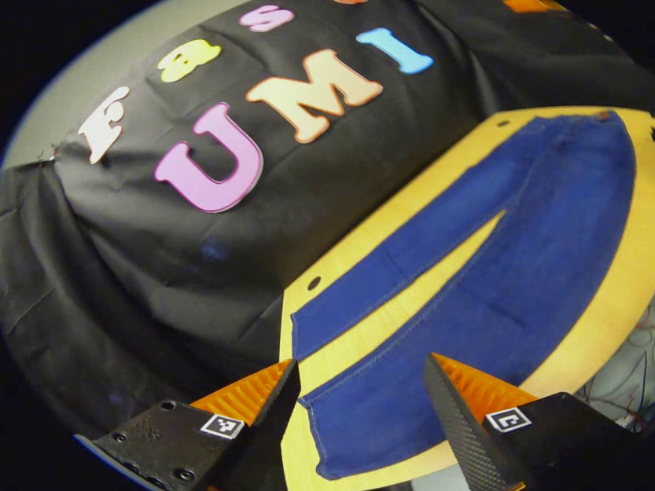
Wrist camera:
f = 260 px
Where along the depth axis is the surface at <433, 181>, counting from the camera, in mm?
663 mm
quick check: the surface at <543, 178> or the surface at <325, 154> closer to cam?
the surface at <543, 178>
Need depth of the surface at <156, 177> from the camera. (Unit: mm)
624 mm
depth of the surface at <481, 90>
(Unit: mm)
711 mm
Where along the depth axis is the surface at <218, 247>, counting from the camera, in mm?
749 mm
Can you measure the surface at <321, 231> to the surface at <433, 181>, in mm?
388 mm
What's the range from the camera to the surface at <321, 231>, in mm?
802 mm
Could you tell me how far apart the surface at <481, 90> and the surface at <218, 247> really are, in mm?
1219 mm
